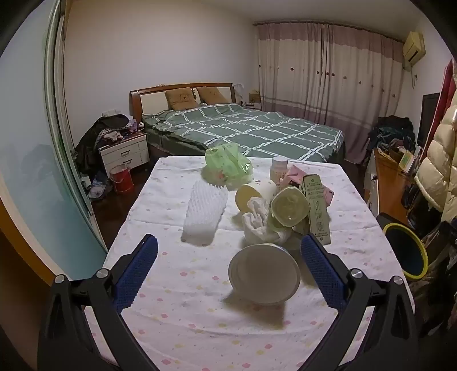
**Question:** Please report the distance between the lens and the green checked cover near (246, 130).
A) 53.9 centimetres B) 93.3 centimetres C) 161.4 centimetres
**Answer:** C

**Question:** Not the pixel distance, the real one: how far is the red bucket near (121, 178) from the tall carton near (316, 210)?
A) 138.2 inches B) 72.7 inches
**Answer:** B

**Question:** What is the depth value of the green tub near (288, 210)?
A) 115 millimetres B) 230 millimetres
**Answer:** B

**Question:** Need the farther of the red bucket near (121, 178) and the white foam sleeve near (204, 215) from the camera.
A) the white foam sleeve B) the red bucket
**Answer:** B

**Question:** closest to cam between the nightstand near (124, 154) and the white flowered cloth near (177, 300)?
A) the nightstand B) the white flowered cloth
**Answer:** B

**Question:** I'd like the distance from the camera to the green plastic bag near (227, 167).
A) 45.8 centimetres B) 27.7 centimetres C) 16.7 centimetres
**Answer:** A

